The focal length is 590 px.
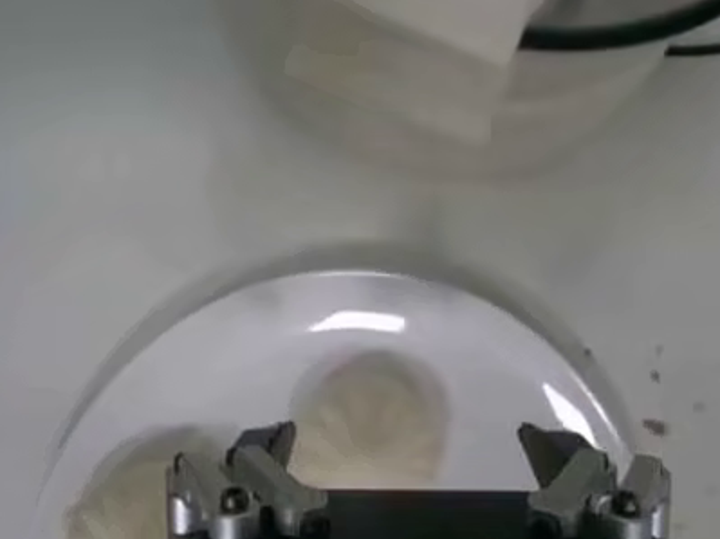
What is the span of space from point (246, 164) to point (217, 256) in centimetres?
5.8

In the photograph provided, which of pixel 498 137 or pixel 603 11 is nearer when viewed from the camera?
pixel 603 11

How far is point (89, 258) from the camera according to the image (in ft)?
1.10

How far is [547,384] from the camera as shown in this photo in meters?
0.32

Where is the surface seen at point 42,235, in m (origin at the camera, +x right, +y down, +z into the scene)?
(-0.177, -0.019, 0.336)

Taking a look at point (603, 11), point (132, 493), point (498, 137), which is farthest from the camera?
point (498, 137)

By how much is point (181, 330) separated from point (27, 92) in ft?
0.58

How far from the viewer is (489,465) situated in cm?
31.9

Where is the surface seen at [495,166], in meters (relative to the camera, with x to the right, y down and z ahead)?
(0.084, -0.064, 0.368)

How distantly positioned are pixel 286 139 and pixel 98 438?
0.20 m

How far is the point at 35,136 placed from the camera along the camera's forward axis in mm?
351

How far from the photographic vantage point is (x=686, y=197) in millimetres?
374

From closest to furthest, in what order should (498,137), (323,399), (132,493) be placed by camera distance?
(132,493), (323,399), (498,137)

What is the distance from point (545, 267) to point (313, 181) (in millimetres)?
150

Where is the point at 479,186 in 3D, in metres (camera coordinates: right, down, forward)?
(0.073, -0.051, 0.364)

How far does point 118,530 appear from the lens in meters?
0.28

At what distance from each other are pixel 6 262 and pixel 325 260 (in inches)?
6.91

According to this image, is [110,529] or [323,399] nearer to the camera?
[110,529]

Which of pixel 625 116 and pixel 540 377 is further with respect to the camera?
pixel 625 116

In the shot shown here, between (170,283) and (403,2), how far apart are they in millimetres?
221

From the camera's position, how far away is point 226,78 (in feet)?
1.21

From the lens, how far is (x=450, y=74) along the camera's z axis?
219 mm

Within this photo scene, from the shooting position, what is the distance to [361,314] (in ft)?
1.07
